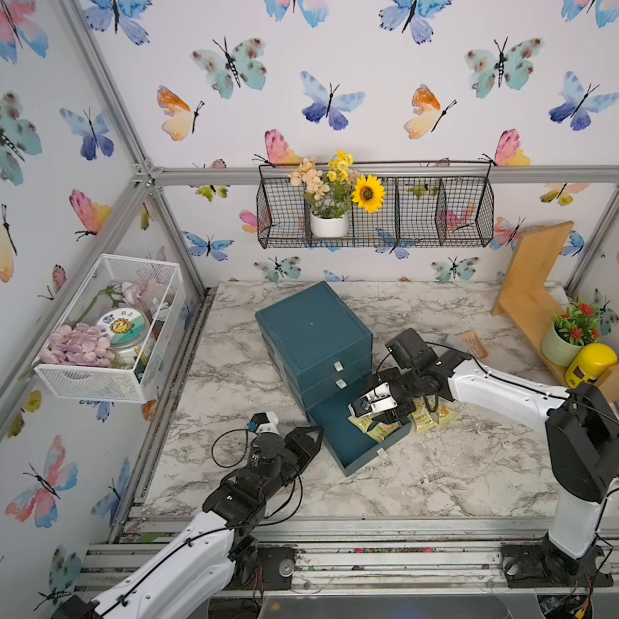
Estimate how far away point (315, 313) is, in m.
0.87
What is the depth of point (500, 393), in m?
0.57
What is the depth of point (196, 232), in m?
1.11
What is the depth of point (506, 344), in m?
1.09
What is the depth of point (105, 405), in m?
0.85
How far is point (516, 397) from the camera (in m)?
0.55
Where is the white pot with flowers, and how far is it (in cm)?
(334, 200), 92.7 cm
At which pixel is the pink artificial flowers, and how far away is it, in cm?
(82, 343), 60.6 cm
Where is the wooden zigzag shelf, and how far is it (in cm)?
(526, 307), 109.6 cm
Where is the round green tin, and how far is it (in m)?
(126, 328), 0.666 m
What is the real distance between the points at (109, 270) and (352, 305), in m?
0.63
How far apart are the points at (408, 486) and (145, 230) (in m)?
0.89
